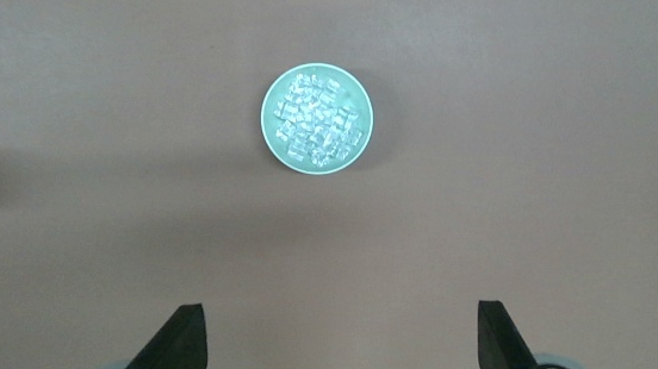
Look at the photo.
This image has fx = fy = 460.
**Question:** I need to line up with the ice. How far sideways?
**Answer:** 6cm left

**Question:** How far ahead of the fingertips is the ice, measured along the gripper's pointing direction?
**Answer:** 43cm

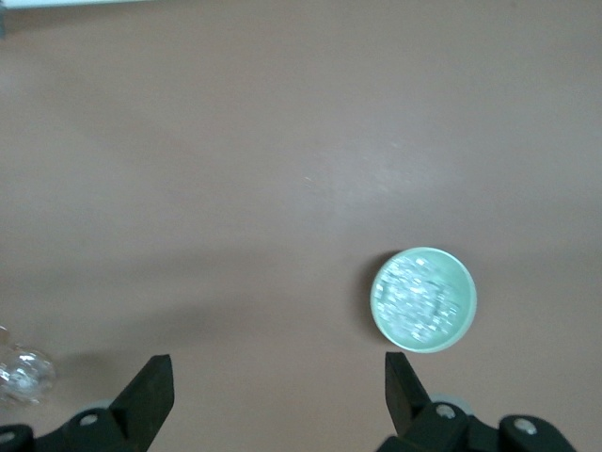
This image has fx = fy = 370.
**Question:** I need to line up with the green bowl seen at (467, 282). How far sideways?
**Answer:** 23cm right

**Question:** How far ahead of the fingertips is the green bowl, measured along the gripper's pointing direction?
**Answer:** 30cm

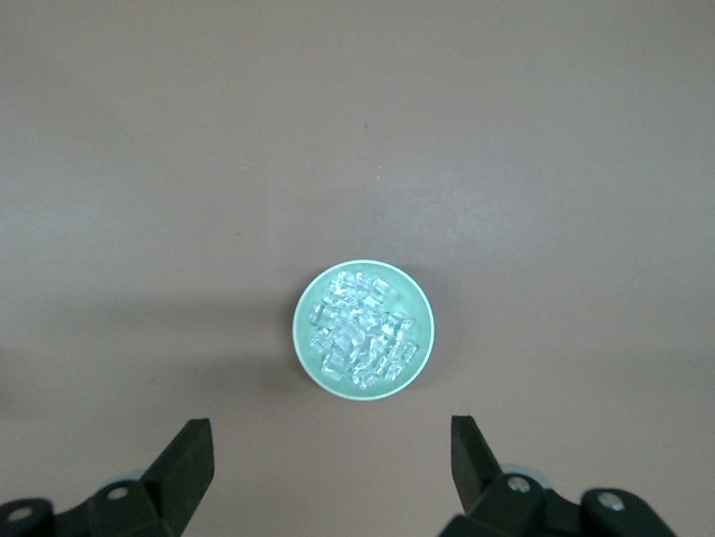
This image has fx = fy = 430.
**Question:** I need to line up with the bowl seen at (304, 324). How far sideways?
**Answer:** 4cm left

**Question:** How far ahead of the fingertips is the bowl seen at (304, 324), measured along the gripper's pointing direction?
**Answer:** 27cm

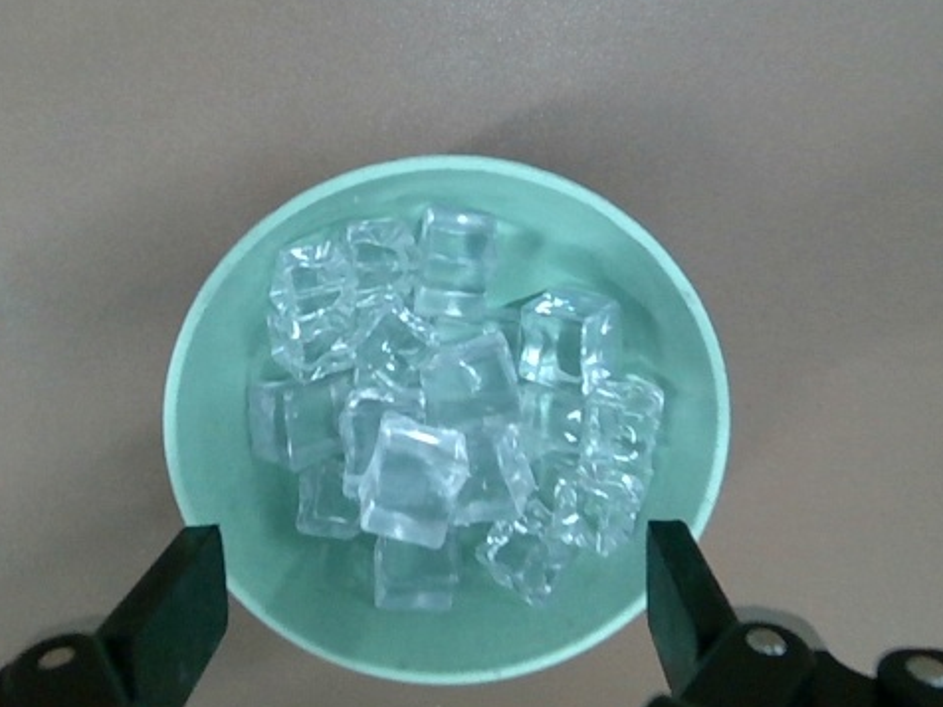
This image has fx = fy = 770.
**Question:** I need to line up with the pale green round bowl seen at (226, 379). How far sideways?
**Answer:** 6cm left

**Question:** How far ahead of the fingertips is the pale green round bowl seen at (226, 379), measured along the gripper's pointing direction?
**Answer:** 4cm

